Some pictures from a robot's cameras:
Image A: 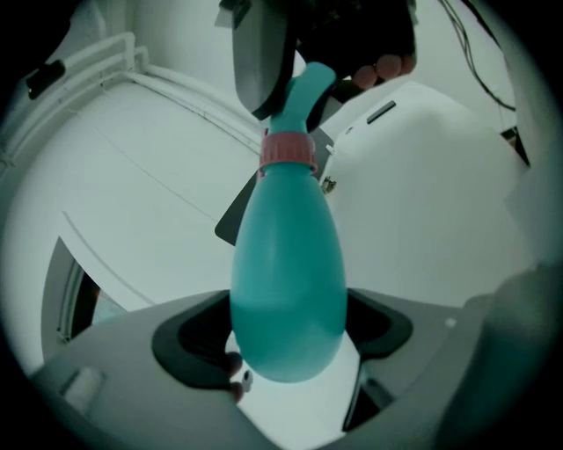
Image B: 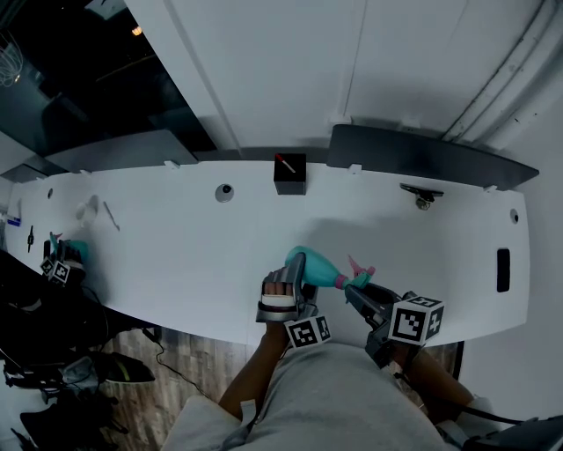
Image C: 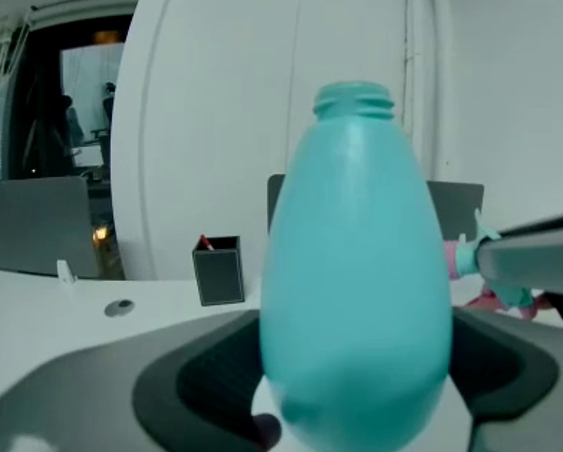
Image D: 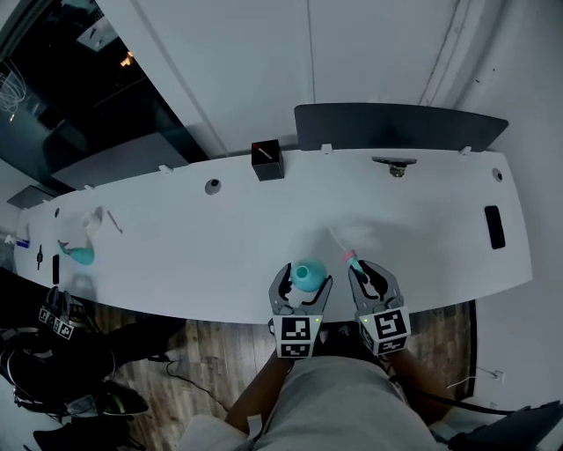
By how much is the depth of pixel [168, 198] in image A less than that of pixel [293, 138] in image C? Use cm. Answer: 21.8 centimetres
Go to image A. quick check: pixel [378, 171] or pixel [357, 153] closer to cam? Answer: pixel [378, 171]
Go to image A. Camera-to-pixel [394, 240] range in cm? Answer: around 18.4 centimetres
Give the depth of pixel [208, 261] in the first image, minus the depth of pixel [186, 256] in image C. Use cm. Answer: -21.2 centimetres
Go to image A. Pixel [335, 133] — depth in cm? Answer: around 73.5 centimetres
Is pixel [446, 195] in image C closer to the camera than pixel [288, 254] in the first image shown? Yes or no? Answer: no
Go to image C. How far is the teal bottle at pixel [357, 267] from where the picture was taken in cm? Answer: around 4.4 centimetres
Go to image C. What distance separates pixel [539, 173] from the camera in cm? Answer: around 39.1 centimetres
